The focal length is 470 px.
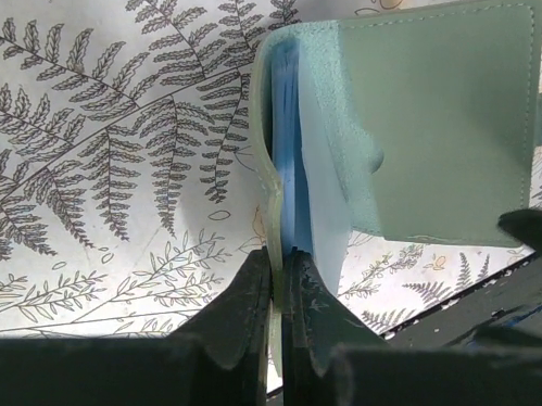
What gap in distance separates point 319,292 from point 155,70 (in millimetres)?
95

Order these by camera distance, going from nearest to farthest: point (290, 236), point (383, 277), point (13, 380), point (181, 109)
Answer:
point (13, 380)
point (290, 236)
point (181, 109)
point (383, 277)

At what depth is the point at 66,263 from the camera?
6.85 inches

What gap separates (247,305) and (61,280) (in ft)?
0.360

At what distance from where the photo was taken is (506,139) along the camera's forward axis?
0.503 feet

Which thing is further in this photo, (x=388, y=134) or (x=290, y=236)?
(x=388, y=134)

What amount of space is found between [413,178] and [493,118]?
1.41 inches

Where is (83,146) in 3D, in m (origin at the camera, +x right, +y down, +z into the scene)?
(-0.062, -0.019, 0.156)

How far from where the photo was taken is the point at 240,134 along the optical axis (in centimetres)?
17.9

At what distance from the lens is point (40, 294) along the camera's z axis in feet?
0.576

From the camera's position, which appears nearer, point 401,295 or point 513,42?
point 513,42

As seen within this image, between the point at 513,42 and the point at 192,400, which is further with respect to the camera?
the point at 513,42

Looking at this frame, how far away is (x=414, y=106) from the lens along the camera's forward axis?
15.8cm

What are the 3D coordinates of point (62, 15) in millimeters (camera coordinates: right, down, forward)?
(-60, -54, 136)

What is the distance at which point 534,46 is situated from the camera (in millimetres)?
134

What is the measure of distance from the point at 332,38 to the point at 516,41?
0.056 m

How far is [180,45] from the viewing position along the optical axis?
0.154m

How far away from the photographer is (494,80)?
0.144 meters

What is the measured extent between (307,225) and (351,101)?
0.053 meters

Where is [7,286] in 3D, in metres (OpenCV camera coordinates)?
(-0.094, 0.030, 0.168)

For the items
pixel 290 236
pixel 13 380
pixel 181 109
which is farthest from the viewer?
pixel 181 109

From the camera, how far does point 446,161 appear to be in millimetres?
166

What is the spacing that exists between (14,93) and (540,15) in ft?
0.508
